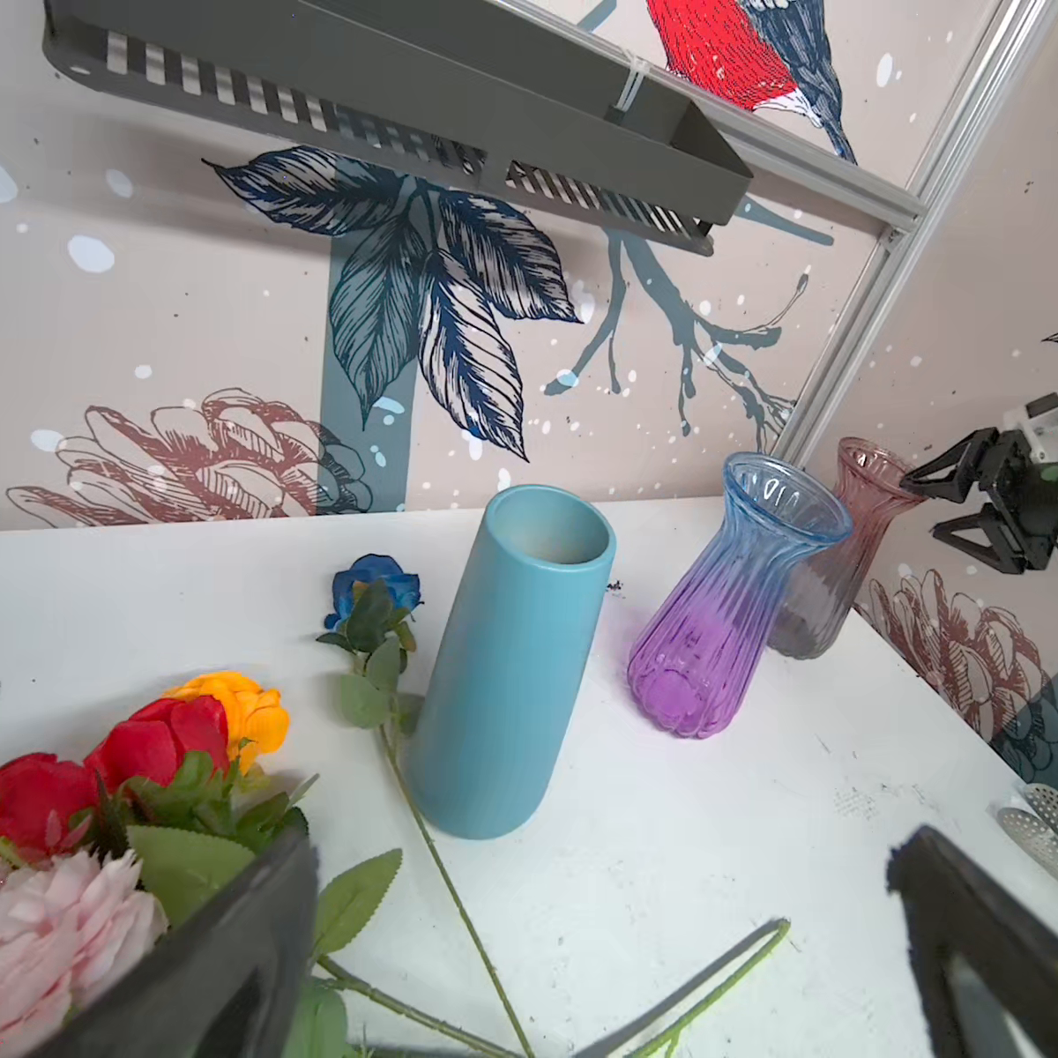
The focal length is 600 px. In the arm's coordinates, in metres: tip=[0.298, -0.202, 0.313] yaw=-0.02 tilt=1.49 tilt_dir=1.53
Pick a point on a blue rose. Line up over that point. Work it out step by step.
Blue rose: at (375, 586)
Where the gripper would land: below the picture
Error right in the picture ≈ -0.103 m
Error up in the picture ≈ 0.312 m
Picture right, in the arm's axes = (cos(yaw), sin(yaw)) = (cos(-0.02), sin(-0.02)) = (1.000, -0.020)
Picture up, in the arm's axes = (-sin(yaw), cos(yaw)) = (0.020, 1.000)
Move = error right × picture right + error up × picture up = -0.103 × (1.000, -0.020) + 0.312 × (0.020, 1.000) = (-0.097, 0.314) m
Target = tip + move = (0.298, -0.202) + (-0.097, 0.314) = (0.201, 0.112) m
Distance to move = √((-0.097)² + 0.314²) = 0.329 m
Lined up before moving (within 0.02 m)? 0.329 ≥ 0.02, so no
